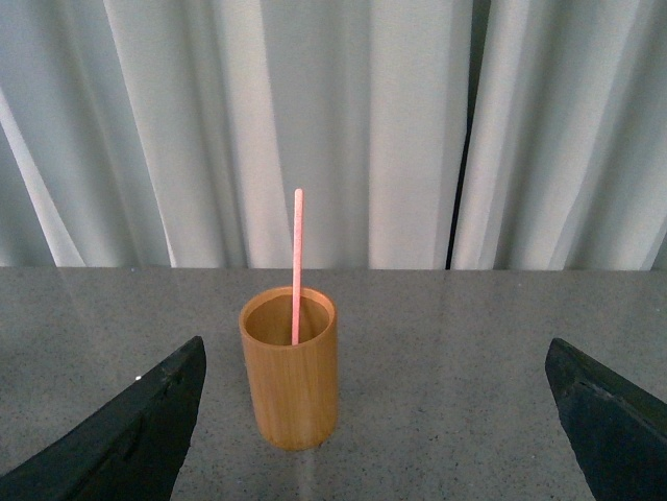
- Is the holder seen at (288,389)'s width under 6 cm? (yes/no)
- No.
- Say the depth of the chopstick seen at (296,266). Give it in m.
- About 0.370 m.
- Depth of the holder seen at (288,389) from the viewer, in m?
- It's roughly 0.334 m from the lens.
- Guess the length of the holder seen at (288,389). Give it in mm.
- Somewhere around 146 mm.
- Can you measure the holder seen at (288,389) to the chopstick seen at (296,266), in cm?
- approx 10.5 cm
